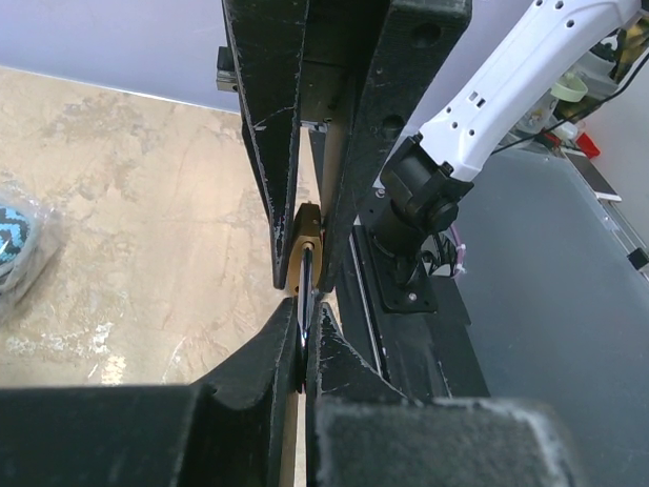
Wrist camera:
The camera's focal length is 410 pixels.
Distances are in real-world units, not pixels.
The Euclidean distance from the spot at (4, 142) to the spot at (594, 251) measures 83.9 cm.
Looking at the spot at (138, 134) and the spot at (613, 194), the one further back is the spot at (613, 194).
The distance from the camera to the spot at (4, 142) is 44.9 cm.
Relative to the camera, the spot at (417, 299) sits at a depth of 47.7 cm.
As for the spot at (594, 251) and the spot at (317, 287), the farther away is the spot at (594, 251).
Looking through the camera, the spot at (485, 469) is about 3.0 cm away.
